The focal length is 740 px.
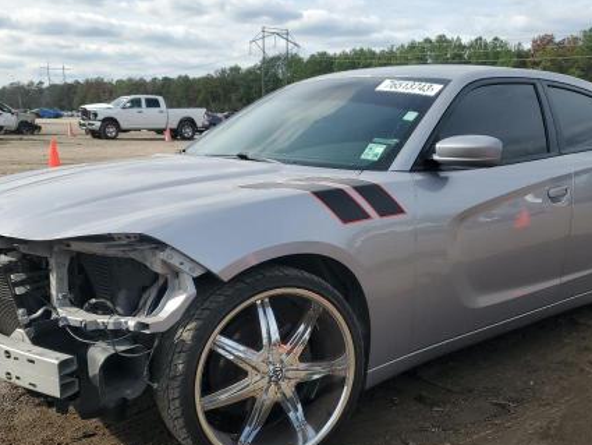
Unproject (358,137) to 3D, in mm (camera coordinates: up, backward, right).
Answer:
(404, -3537, 299)

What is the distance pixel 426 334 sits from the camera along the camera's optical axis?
11.0 ft

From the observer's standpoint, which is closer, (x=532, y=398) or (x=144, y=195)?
(x=144, y=195)

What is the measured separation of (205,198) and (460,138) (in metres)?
1.16

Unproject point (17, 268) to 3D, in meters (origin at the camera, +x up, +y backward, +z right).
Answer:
(-0.18, -2.83, -1.07)

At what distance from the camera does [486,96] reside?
3.84m

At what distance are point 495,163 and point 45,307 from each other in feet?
6.54

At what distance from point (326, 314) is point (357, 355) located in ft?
0.73

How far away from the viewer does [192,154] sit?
13.7 feet

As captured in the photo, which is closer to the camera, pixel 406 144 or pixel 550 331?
pixel 406 144

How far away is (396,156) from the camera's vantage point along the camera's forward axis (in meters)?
3.34

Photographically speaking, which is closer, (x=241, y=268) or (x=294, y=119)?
(x=241, y=268)

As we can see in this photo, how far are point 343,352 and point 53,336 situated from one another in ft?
3.68

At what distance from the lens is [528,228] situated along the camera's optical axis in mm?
3745

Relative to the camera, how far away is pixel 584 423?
3362 millimetres

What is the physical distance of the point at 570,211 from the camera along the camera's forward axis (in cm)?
403

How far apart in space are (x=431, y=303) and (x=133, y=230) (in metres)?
1.45

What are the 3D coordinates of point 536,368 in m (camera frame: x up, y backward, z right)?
(-0.81, -4.04, 1.34)

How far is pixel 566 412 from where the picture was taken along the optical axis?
3487mm

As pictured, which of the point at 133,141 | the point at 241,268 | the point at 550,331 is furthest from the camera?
the point at 133,141

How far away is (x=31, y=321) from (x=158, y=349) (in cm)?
48

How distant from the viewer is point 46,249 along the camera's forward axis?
2.72 meters

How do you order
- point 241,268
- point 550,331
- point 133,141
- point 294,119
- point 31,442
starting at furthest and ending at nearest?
1. point 133,141
2. point 550,331
3. point 294,119
4. point 31,442
5. point 241,268
